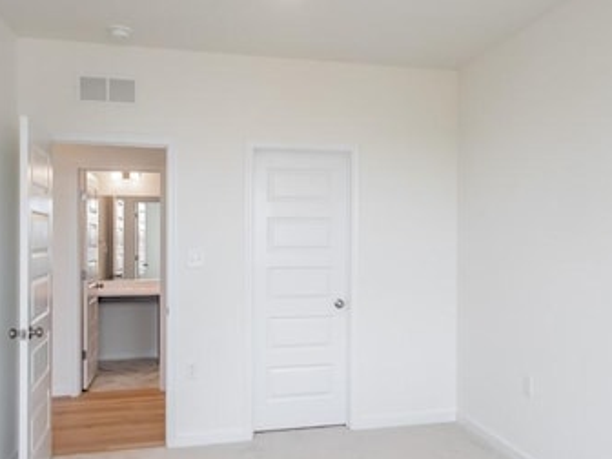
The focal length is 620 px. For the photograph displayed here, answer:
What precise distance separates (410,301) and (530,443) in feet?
4.59

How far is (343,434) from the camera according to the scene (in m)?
4.30

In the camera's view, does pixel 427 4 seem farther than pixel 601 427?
Yes

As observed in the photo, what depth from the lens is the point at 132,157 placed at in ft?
19.0

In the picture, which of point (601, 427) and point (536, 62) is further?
point (536, 62)

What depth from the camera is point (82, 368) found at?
5523 mm

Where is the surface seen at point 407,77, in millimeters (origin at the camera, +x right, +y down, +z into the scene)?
(756, -1112, 4567)

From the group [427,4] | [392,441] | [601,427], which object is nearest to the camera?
[601,427]

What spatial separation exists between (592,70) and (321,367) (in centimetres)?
269

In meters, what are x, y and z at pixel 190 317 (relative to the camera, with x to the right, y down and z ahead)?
(-0.77, 0.60, 4.23)

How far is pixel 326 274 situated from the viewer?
452 centimetres

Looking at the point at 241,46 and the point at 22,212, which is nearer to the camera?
the point at 22,212

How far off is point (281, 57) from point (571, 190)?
86.2 inches

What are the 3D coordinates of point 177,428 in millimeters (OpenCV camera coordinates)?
(-848, 1339, 4149)

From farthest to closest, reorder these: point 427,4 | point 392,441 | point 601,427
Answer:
point 392,441
point 427,4
point 601,427

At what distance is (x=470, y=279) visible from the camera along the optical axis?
171 inches

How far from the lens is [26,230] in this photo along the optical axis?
3.19m

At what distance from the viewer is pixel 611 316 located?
9.20 feet

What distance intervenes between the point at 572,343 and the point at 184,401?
253cm

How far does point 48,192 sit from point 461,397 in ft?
10.3

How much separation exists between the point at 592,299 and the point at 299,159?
91.0 inches

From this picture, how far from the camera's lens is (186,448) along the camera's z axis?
161 inches

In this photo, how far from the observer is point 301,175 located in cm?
451
